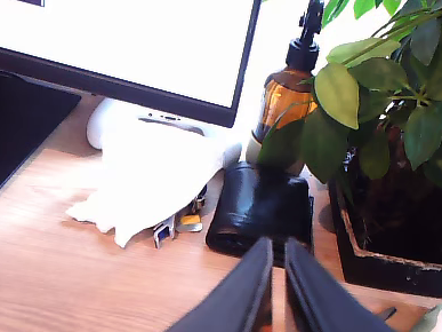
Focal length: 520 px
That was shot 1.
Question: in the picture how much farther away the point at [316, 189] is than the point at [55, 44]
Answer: ~0.156m.

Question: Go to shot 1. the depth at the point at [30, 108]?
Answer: ~0.582m.

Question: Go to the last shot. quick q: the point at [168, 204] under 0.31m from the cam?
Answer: No.

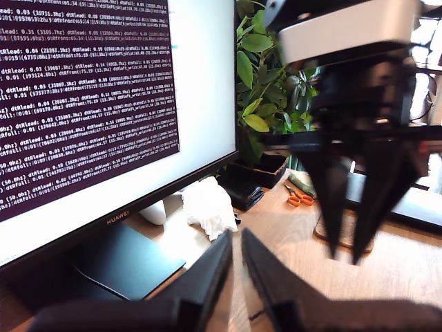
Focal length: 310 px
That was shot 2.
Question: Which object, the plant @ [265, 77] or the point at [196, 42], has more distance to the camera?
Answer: The plant @ [265, 77].

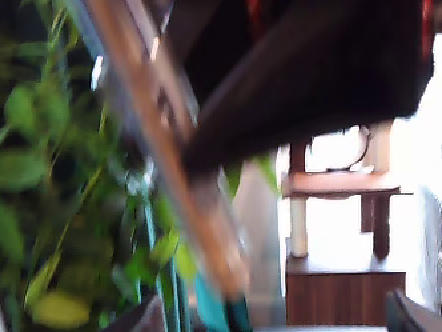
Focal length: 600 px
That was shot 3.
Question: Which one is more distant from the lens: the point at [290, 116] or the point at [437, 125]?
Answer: The point at [437, 125].

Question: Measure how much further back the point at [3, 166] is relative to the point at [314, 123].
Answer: ~0.385m.

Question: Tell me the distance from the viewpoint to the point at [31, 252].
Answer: ~0.634m.

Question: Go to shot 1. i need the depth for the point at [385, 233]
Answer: ~0.508m.

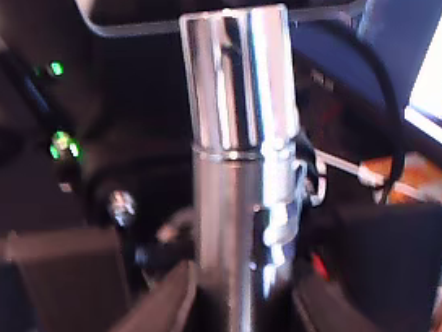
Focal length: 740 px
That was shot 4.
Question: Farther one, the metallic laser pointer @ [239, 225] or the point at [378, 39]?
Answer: The point at [378, 39].

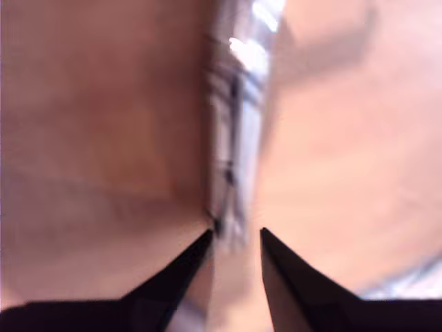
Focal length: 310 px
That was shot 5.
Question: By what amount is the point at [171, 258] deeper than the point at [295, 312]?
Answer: ~0.076m.

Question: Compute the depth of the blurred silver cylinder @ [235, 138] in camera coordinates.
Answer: ~0.122m.

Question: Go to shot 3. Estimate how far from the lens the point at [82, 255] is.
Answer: ~0.643m.

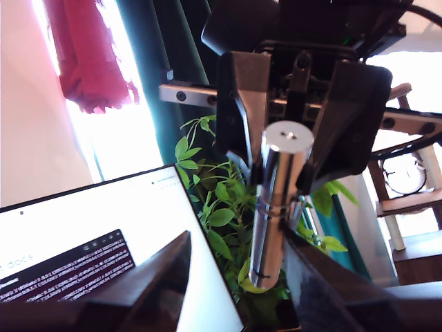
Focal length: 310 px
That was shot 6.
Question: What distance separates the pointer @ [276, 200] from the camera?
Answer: ~0.127m.

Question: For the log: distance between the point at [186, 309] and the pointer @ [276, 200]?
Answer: ~0.414m.

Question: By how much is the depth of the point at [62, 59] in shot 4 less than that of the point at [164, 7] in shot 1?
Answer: 0.158m.

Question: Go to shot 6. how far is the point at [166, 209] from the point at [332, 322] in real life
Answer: ~0.463m.

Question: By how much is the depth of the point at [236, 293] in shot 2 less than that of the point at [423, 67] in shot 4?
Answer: 0.229m.

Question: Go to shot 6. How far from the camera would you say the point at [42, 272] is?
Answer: ~0.341m.

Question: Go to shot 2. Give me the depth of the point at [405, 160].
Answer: ~0.205m.

